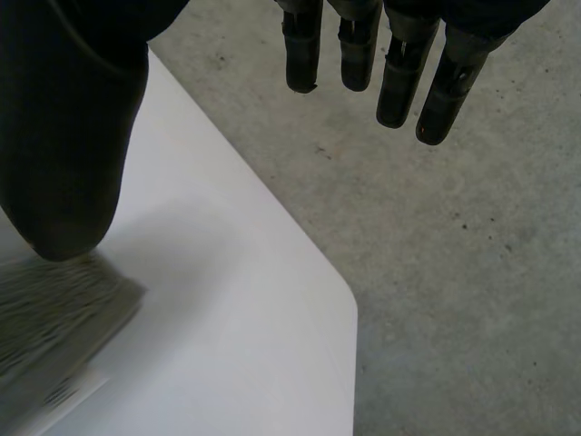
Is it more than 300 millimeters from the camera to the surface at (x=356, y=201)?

yes

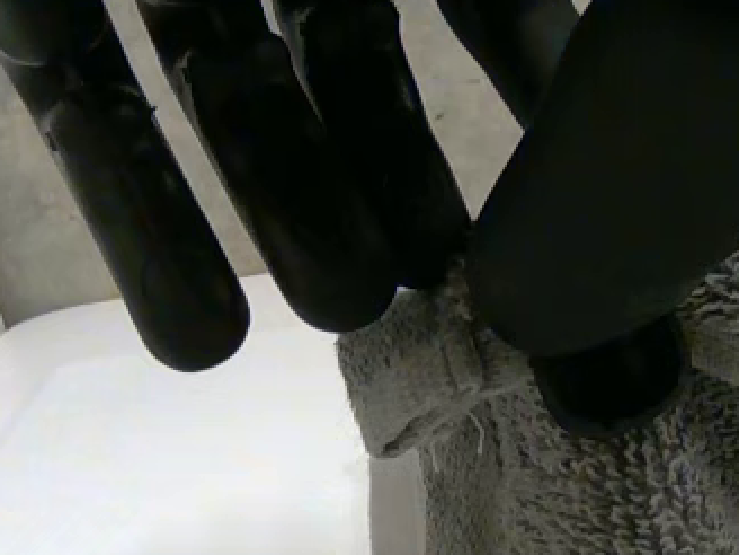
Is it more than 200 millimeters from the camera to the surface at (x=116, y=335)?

yes

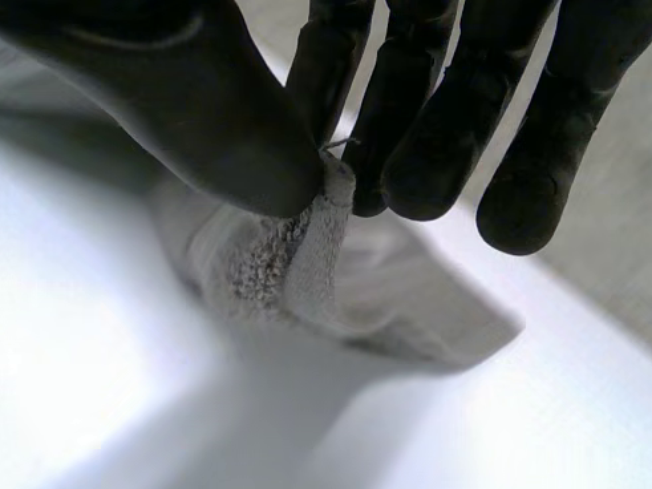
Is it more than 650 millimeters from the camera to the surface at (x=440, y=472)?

no

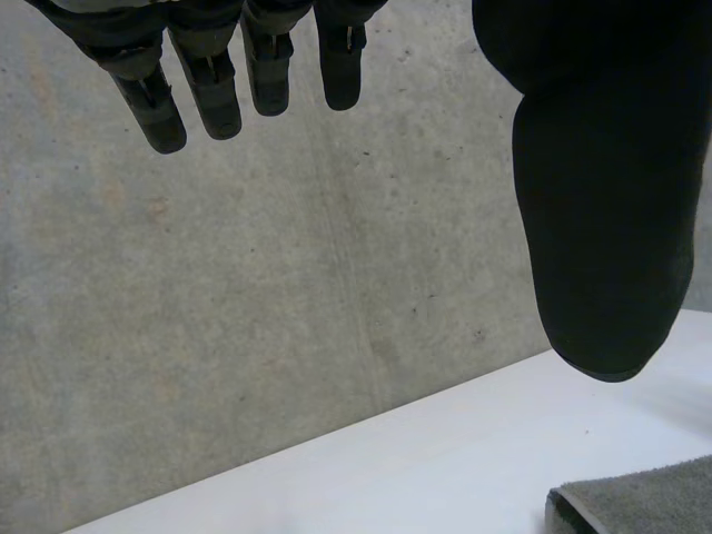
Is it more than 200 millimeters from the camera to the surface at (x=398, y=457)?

yes

